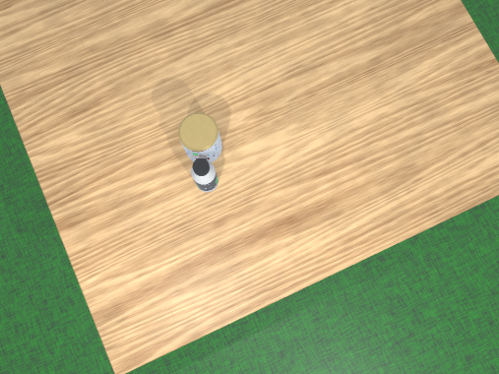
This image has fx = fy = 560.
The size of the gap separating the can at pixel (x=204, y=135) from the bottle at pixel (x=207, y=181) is 0.012m.
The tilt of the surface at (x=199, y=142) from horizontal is 0 degrees.
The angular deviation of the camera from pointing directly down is 11 degrees.
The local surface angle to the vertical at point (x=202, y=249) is 90 degrees.
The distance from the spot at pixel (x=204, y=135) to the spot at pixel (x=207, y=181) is 0.085m.
